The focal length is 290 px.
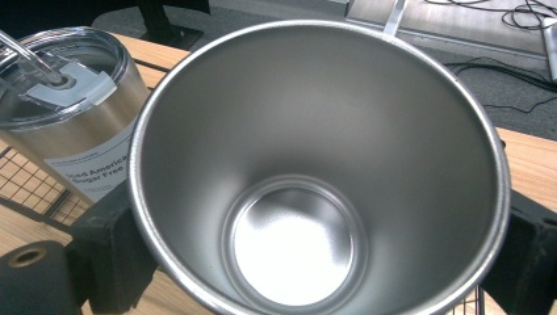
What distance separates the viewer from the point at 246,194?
0.118m

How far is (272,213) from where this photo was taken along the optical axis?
0.397 ft

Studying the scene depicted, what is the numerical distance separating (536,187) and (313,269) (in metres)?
0.317

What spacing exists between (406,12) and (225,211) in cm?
194.1

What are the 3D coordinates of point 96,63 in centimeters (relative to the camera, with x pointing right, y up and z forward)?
(-11.1, 5.8, 17.4)

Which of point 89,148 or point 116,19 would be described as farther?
point 116,19

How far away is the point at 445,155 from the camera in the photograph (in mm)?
80

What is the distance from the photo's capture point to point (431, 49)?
1.471 m

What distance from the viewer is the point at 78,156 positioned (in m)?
0.167

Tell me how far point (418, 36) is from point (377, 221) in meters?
1.748

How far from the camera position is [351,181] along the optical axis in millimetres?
111

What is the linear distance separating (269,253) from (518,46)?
193.2 centimetres

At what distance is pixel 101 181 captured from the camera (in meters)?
0.188

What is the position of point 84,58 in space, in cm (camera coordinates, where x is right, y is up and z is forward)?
(-12.2, 6.3, 17.8)

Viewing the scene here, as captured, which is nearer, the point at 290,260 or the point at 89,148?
the point at 290,260

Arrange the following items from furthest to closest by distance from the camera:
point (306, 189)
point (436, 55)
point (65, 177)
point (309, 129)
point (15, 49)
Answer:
point (436, 55)
point (65, 177)
point (15, 49)
point (306, 189)
point (309, 129)

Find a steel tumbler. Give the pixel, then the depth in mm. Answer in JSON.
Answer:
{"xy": [71, 125], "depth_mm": 153}

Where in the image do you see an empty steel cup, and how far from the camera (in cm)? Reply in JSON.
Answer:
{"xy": [315, 172], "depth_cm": 11.9}

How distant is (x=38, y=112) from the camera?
5.96 inches
